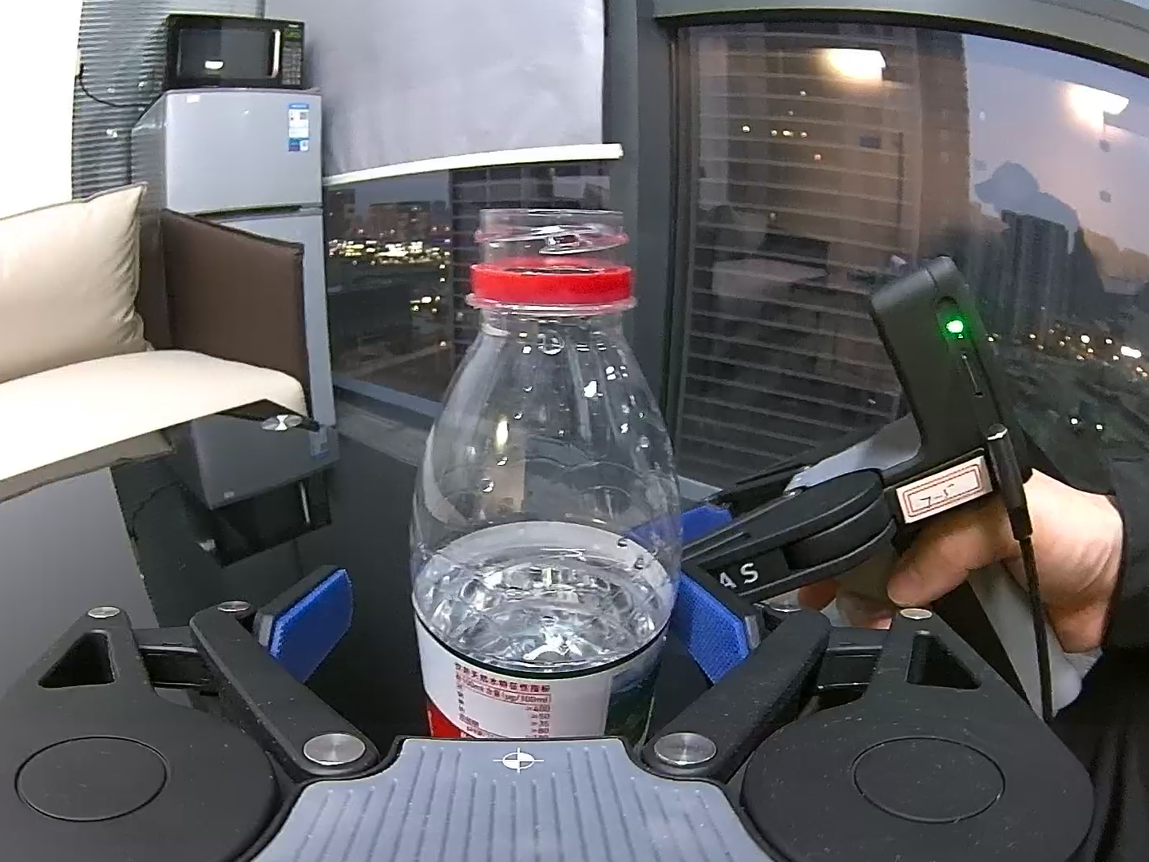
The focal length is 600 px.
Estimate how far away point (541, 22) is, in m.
1.081
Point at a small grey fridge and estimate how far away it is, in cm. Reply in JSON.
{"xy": [227, 156], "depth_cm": 136.4}
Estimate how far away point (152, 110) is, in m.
1.290
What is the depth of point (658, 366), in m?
1.300
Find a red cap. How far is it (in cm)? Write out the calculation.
Location: (524, 279)
Edge pixels: (471, 279), (631, 283)
Span in the image = √((631 - 471)² + (283 - 279)²) = 160 px
Actual span ≈ 3.3 cm
Depth = focal length · actual span / span in the image = 600 · 3.3 / 160 = 12.4 cm
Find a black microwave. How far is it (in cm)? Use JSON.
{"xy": [210, 48], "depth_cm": 131.8}
